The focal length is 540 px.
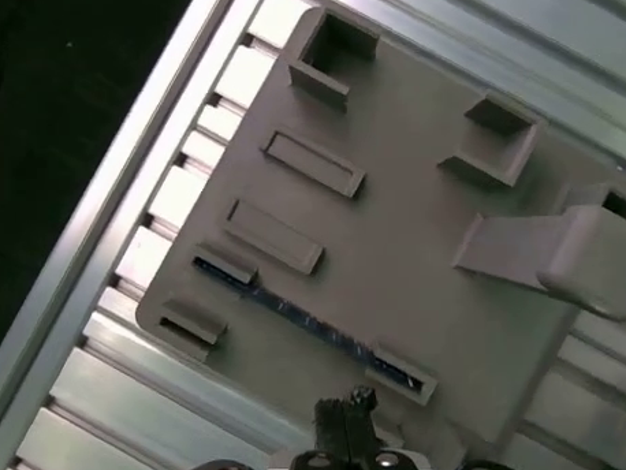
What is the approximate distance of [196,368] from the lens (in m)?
0.314

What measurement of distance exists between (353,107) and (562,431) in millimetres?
219

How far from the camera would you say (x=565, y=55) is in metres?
0.309

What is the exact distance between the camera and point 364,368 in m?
0.305

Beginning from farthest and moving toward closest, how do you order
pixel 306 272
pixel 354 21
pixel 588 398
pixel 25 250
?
pixel 25 250
pixel 588 398
pixel 306 272
pixel 354 21

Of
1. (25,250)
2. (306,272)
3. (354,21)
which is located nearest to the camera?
(354,21)

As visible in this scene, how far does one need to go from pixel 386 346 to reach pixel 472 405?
60mm

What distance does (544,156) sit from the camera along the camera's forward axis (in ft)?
0.997

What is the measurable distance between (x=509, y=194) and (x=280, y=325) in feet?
0.484

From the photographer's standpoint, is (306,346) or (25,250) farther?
(25,250)

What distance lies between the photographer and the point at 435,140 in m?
0.303

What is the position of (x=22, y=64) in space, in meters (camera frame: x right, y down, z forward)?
(-0.624, -0.366, 1.133)

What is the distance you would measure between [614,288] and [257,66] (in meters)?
0.223

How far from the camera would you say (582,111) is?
30.9cm

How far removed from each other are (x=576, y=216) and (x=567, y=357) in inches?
6.80

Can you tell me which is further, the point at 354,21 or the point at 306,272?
the point at 306,272

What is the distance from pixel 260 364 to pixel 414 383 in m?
0.085

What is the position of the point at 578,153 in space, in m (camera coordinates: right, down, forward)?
(0.150, -0.046, 0.304)

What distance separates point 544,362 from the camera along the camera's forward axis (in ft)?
1.008

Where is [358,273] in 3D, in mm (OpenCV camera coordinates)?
(26, 21, 304)

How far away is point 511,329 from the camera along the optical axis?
0.306 m

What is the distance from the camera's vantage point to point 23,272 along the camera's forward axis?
1.124 metres
